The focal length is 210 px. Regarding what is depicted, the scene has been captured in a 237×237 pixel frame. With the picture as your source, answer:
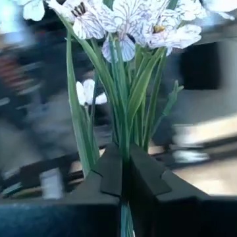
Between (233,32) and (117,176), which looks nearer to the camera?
(117,176)

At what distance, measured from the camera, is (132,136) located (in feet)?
0.336

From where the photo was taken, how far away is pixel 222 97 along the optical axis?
8.476 feet

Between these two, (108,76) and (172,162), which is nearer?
(108,76)

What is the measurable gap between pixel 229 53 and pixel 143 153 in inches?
111.77

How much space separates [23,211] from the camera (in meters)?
0.033

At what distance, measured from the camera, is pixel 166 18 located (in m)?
0.102

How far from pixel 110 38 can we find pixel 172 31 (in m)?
0.030

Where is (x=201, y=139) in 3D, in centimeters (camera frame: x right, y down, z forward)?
(26.8, 7.0, 73.1)

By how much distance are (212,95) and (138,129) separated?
274.3cm

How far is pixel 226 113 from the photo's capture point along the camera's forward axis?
257.2 cm

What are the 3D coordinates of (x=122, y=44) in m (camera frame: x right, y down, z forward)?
(0.001, -0.034, 0.099)

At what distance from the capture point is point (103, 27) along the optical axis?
98mm

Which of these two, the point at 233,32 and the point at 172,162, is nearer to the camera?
the point at 172,162

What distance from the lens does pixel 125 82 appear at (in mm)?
101

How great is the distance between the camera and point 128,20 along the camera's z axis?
3.82 inches

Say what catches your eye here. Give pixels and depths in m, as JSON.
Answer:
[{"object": "white-blossomed spray", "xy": [131, 19], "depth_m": 0.097}]

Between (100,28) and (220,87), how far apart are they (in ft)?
9.097
